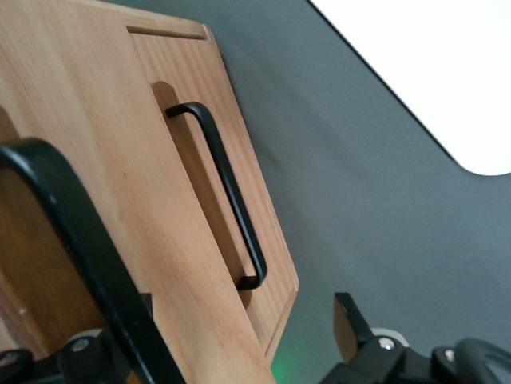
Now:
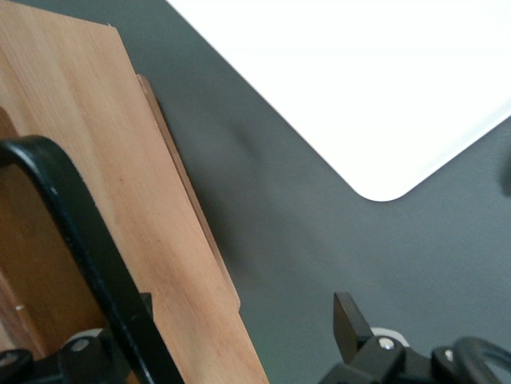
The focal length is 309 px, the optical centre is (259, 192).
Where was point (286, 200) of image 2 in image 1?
[366, 172]
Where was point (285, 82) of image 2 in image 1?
[384, 33]
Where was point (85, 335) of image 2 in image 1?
on the gripper
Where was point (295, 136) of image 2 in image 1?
[388, 98]
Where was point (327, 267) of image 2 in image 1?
[405, 247]
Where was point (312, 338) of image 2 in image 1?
[376, 321]
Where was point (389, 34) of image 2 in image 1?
out of view
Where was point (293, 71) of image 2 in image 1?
[396, 19]
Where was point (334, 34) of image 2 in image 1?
out of view
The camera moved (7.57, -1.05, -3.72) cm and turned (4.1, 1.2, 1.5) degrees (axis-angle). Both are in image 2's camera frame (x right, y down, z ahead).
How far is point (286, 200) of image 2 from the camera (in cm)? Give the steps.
Same point in image 1: (366, 172)
Lens distortion: small
With the camera's turn undone = (366, 172) rotated by (-4.1, -1.2, -1.5) degrees = (358, 192)
Parallax in x = 358 - 286 = 72 px
Pixels from centre = 358 - 259 = 99 px
Depth = (focal length × move right - pixels from centre × move ahead) / parallax = (309 × 7.57 - 99 × (-3.72)) / 72 = (2339.13 - (-368.28)) / 72 = 2707.41 / 72 = 37.6 cm
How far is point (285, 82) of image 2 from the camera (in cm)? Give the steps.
Same point in image 1: (384, 33)
Lens distortion: small
With the camera's turn undone = (384, 33) rotated by (-4.1, -1.2, -1.5) degrees = (369, 58)
Parallax in x = 369 - 285 = 84 px
Pixels from centre = 369 - 259 = 110 px
Depth = (focal length × move right - pixels from centre × move ahead) / parallax = (309 × 7.57 - 110 × (-3.72)) / 84 = (2339.13 - (-409.2)) / 84 = 2748.33 / 84 = 32.7 cm
